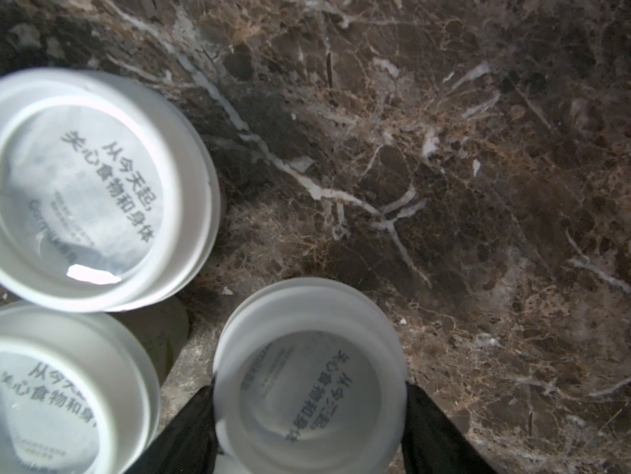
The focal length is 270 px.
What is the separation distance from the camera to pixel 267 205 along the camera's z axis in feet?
0.507

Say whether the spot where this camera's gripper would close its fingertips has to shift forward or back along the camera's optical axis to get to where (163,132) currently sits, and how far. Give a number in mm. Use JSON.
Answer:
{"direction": "back", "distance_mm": 19}

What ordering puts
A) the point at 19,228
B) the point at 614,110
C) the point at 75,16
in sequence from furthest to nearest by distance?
the point at 614,110, the point at 75,16, the point at 19,228

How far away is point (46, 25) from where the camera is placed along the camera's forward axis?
136 millimetres

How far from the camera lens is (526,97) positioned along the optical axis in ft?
0.523

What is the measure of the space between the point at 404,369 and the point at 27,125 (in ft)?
0.446

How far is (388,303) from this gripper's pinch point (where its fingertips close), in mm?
88

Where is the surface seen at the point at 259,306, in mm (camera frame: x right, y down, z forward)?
(-20, 23, 91)

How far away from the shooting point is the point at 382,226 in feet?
0.529

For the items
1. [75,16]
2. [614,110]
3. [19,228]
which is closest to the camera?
[19,228]

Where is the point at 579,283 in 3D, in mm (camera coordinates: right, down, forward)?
(168, 28, 175)

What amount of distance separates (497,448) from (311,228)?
191mm

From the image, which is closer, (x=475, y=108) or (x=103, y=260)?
(x=103, y=260)

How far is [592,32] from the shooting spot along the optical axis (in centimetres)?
15.8

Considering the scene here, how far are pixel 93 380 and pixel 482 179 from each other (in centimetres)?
20.2

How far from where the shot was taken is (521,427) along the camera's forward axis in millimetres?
183

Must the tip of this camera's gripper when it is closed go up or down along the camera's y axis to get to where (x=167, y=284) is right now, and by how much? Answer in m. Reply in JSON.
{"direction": "up", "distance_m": 0.038}

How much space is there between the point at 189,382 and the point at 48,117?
147mm

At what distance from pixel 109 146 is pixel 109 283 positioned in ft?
0.132

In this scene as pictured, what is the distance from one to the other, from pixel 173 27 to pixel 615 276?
0.976 ft

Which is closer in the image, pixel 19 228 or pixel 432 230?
pixel 19 228

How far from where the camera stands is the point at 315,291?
0.091 meters

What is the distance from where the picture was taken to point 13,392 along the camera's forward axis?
0.086 metres

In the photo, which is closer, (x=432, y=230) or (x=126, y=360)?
(x=126, y=360)

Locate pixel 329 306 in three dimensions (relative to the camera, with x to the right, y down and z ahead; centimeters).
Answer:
(0.5, 2.2, 8.8)

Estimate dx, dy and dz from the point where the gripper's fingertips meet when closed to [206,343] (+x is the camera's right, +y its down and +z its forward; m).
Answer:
(-0.064, 0.008, 0.066)

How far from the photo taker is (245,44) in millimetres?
145
